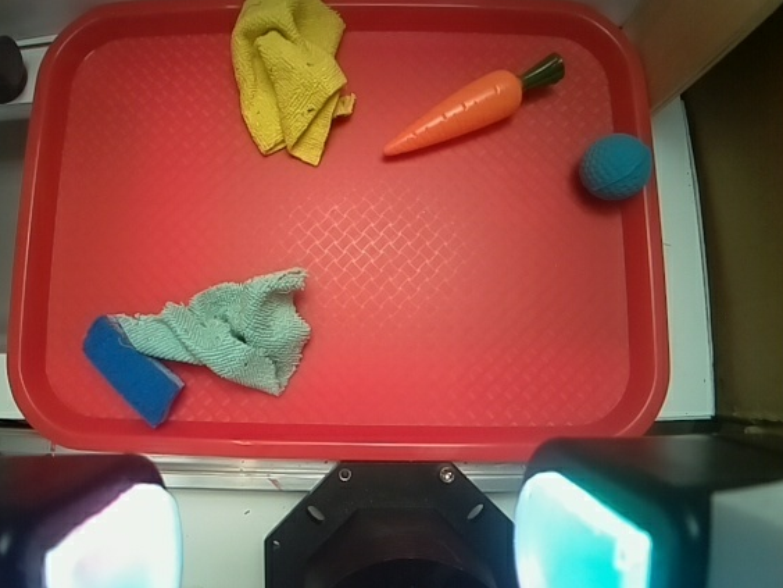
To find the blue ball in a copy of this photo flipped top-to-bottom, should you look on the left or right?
right
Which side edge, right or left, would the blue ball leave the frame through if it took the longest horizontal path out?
left
